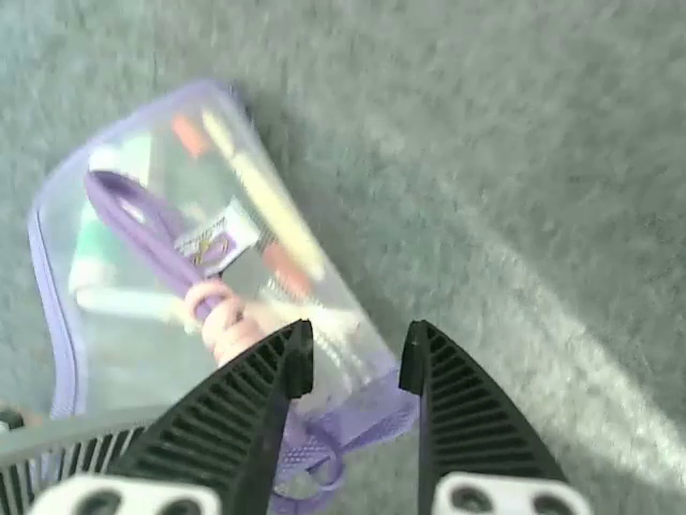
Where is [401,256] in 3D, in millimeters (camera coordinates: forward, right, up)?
(275, 27, 1)

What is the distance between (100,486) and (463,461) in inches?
2.25

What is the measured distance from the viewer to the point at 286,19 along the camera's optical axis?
27.4 centimetres

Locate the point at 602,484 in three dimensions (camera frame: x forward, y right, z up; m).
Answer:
(0.278, 0.143, -0.129)

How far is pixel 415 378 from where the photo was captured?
0.12m

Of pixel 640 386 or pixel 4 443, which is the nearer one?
pixel 4 443

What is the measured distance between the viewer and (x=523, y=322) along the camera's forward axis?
0.28 m

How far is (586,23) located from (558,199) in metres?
0.10

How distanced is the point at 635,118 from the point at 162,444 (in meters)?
0.29

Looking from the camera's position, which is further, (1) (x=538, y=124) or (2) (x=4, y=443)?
(1) (x=538, y=124)

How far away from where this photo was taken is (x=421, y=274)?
0.904 ft

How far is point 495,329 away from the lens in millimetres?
276

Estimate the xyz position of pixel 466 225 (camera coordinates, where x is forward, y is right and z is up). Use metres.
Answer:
(0.274, 0.064, 0.018)

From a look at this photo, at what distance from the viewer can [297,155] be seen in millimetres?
275

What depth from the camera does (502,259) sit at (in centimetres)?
27.4

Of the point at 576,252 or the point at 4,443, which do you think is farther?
the point at 576,252

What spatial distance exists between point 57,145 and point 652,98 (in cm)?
33.7

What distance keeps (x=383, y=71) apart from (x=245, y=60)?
0.256 feet

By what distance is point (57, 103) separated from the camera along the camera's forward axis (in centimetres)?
27.9

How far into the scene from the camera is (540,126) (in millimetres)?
271

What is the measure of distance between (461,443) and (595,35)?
265 millimetres
